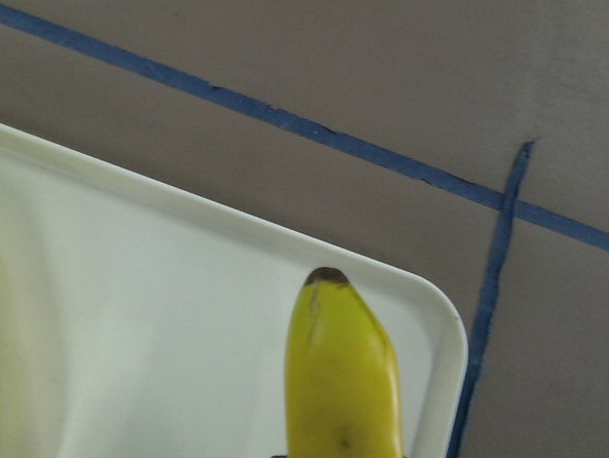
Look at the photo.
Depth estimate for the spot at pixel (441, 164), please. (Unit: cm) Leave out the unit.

25.2

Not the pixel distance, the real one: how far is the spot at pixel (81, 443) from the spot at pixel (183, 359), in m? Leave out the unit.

0.053

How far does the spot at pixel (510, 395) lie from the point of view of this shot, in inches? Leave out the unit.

9.3

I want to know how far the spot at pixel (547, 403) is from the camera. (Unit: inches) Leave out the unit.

9.4

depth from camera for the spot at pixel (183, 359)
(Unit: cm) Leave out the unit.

21.5

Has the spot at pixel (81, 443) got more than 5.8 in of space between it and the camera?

Yes.

